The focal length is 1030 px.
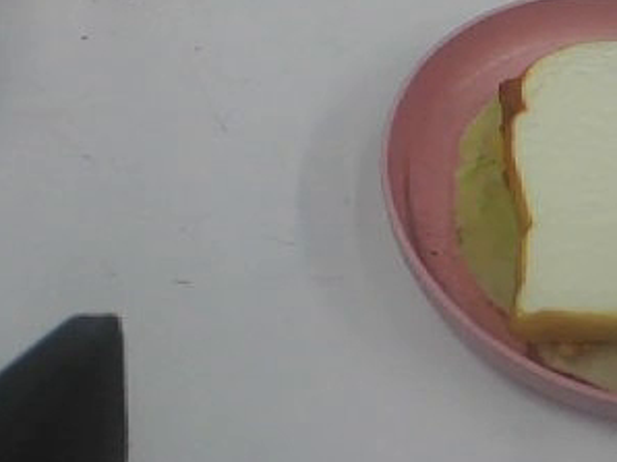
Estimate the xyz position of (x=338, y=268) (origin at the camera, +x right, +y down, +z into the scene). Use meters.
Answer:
(0.012, 0.015, 0.422)

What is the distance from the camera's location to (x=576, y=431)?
0.373 meters

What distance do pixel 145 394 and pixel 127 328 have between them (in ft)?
0.098

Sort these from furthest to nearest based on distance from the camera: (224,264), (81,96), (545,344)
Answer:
(81,96)
(224,264)
(545,344)

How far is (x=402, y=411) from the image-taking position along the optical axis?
38.4cm

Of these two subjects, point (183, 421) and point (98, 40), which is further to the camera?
point (98, 40)

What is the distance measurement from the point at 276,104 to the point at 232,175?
44mm

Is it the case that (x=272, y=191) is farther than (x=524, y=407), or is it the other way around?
(x=272, y=191)

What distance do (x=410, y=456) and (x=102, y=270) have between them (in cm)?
14.6

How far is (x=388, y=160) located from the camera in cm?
41.6

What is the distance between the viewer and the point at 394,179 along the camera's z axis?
0.418 metres

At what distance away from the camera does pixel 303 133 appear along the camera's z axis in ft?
1.525

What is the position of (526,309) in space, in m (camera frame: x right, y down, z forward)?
(0.074, 0.027, 0.351)

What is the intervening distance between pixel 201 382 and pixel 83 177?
116 mm

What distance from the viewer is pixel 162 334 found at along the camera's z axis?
16.17 inches

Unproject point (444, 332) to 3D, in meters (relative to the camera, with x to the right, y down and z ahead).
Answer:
(0.052, 0.039, 0.401)

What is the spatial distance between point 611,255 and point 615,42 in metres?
0.106

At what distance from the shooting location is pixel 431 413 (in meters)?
0.382

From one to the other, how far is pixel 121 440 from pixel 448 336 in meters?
0.287

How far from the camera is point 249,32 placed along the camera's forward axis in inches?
19.94

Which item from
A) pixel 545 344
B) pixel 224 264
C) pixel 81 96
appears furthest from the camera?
pixel 81 96

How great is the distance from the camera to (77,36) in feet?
1.680
